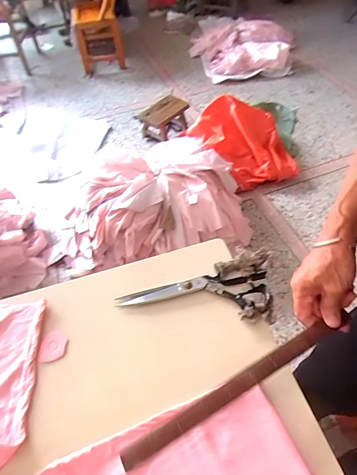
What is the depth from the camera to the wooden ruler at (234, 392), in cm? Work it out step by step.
Edge pixels: (122, 464), (326, 324)
Actual size across the view ≈ 28.7 cm
Size in the image = √((326 - 122)² + (464 - 324)²) = 247 px
Focal length ≈ 320 px
Distance from the camera = focal length × actual size / size in the image = 320 × 28.7 / 247 = 37.2 cm
